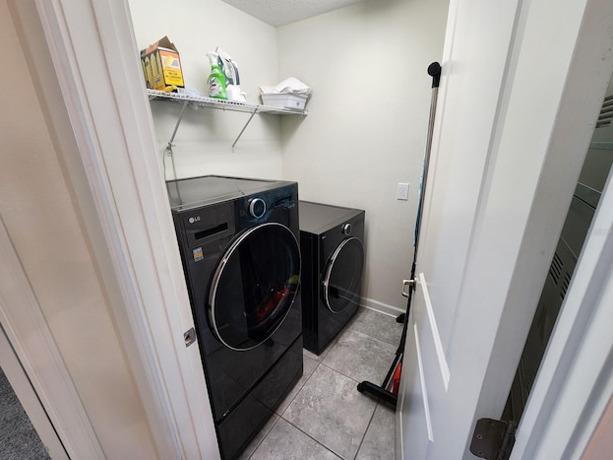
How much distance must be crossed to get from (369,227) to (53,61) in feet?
6.48

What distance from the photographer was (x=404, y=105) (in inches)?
69.5

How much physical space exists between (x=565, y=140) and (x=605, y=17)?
12cm

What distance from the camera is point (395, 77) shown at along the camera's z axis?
1747 mm

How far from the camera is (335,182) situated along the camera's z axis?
86.5 inches

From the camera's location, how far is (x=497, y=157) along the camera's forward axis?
395 millimetres

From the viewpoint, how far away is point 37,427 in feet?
2.65

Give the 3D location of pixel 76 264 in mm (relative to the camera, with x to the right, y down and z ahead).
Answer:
(-587, 88, 656)

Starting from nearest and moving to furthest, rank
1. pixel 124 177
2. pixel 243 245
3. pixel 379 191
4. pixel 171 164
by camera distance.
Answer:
1. pixel 124 177
2. pixel 243 245
3. pixel 171 164
4. pixel 379 191

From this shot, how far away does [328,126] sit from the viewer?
2089 millimetres

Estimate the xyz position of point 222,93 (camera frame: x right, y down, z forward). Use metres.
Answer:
(-0.50, -0.81, 1.52)

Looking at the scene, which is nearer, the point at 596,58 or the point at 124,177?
the point at 596,58

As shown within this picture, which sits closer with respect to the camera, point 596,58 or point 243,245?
point 596,58

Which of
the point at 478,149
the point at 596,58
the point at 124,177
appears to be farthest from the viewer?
the point at 124,177

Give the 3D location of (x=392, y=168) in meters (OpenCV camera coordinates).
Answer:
(0.65, -0.46, 1.93)

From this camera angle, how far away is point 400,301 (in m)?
2.20

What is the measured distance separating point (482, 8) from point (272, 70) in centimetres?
196

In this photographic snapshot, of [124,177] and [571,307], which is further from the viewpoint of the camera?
[124,177]

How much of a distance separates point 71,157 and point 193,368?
2.30 ft

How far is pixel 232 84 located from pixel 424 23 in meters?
1.25

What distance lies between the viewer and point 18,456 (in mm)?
1346

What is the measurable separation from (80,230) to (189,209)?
265 mm

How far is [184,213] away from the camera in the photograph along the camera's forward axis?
2.62 ft
